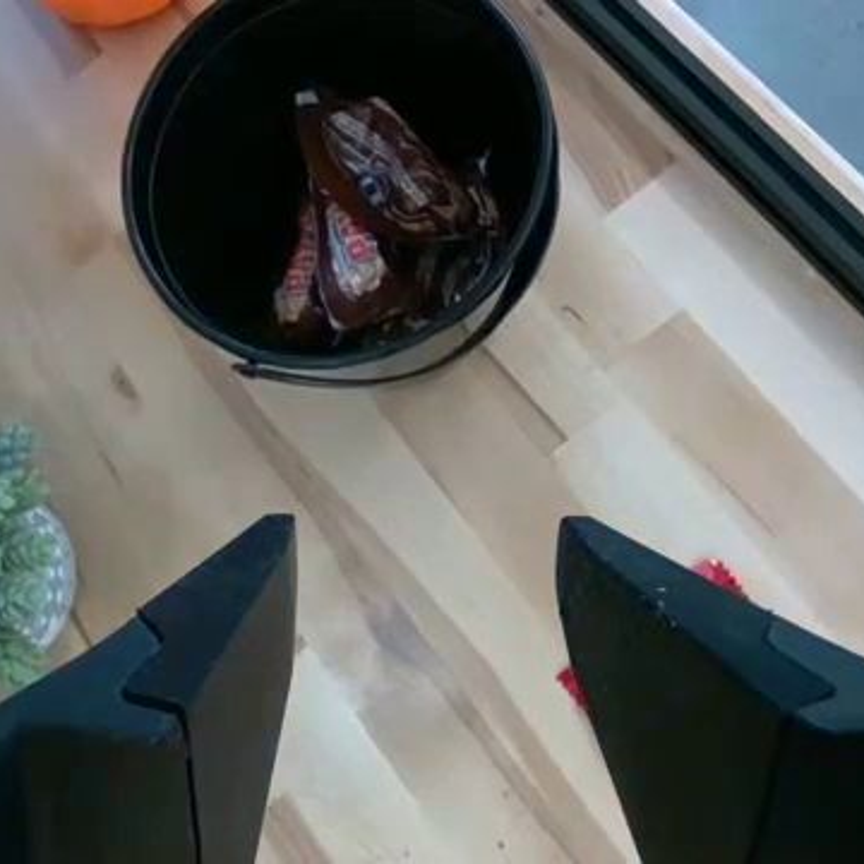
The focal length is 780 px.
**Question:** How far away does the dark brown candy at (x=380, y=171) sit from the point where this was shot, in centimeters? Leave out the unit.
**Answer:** 30.7

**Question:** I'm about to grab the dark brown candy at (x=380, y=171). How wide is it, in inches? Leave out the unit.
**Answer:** 1.6

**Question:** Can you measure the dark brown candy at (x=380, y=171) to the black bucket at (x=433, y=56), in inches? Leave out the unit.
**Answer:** 1.8

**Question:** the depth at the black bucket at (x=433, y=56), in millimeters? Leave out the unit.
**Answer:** 295

